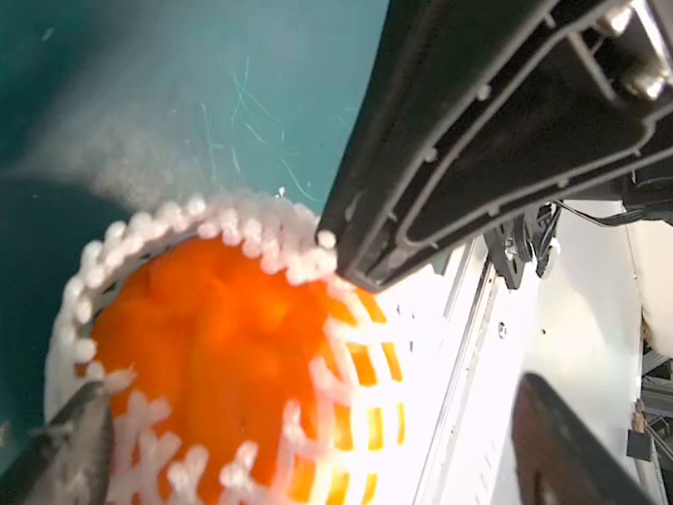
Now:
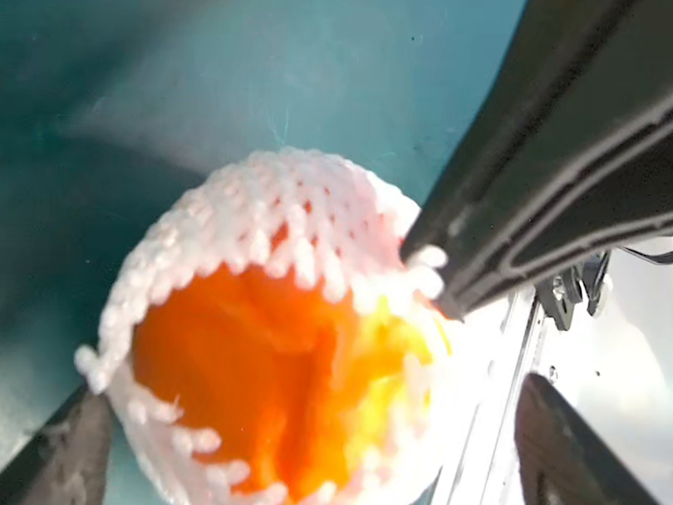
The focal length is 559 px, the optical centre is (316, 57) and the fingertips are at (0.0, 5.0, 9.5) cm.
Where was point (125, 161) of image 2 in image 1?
[75, 96]
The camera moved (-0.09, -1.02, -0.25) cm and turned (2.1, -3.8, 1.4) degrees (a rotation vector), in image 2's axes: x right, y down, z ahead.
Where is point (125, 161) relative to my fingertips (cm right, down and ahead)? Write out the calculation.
Match in image 1: (75, 96)
Lens distortion: small, but non-square pixels can throw off triangulation
Depth by eye ~ 15.1 cm
Right of the camera ~ -5.2 cm
Down from the camera ~ 2.6 cm
Offset = (right, down, depth) - fingertips = (-5.2, 2.6, 15.1) - (0.0, 5.0, 9.5) = (-5.2, -2.4, 5.6) cm
Between the fingers? no
